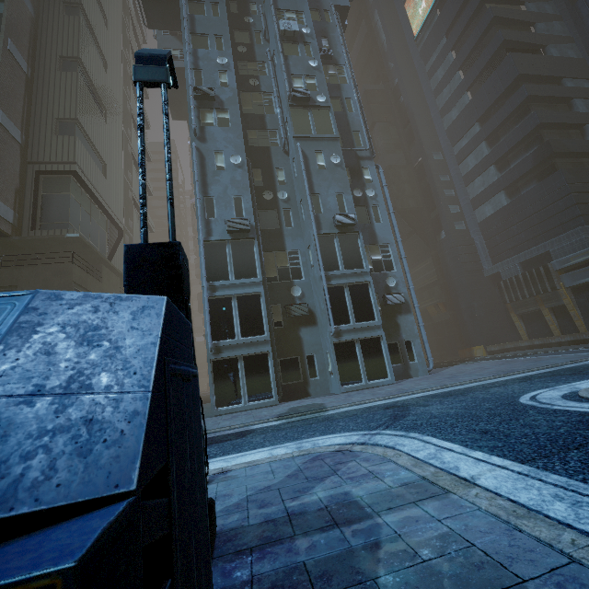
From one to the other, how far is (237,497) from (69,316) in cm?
364

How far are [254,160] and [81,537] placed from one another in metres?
20.5

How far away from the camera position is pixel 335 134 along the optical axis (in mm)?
18547

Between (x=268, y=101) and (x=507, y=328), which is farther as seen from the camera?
(x=507, y=328)

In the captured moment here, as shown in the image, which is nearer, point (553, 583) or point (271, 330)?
point (553, 583)

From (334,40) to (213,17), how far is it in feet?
31.1

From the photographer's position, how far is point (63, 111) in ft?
71.6

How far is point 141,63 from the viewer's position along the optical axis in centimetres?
414

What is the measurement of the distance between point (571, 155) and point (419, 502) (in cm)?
3313

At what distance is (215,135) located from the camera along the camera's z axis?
1709 centimetres

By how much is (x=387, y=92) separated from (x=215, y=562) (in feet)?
157

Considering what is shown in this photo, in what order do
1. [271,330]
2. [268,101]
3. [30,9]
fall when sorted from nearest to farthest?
[271,330]
[268,101]
[30,9]

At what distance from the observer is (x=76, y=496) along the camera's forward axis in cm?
86

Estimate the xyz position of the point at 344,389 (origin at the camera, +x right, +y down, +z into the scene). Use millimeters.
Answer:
(2440, 4634, 14328)

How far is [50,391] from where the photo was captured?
3.38 ft

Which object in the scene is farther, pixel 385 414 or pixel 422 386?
pixel 422 386

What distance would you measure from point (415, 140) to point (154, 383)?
41380 millimetres

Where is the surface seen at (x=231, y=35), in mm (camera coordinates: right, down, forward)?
(-4589, -18858, 21438)

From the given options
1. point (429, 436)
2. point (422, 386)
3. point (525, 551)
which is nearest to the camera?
point (525, 551)

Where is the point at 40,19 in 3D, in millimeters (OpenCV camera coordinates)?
(-20367, -22067, 23656)

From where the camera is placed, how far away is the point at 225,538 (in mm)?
2898

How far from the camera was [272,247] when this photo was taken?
17.5 m

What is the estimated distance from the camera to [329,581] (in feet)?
6.91
